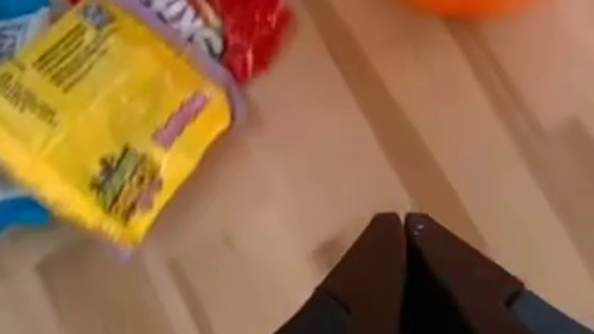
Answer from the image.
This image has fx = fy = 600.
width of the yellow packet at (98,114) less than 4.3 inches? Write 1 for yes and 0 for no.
1
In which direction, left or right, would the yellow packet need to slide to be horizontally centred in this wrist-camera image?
Right.
